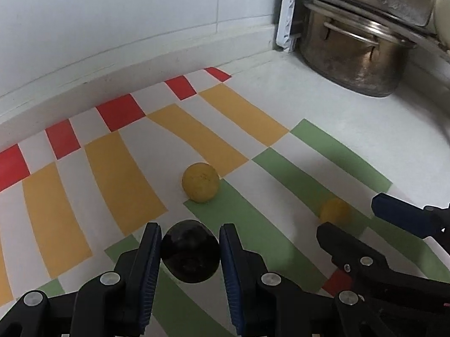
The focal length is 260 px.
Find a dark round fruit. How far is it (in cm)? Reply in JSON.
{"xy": [190, 252], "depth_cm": 10.9}
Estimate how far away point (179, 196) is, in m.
0.20
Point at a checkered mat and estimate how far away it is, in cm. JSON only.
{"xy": [58, 182], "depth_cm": 20.7}
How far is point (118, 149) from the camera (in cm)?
23.5
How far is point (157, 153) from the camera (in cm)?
23.1
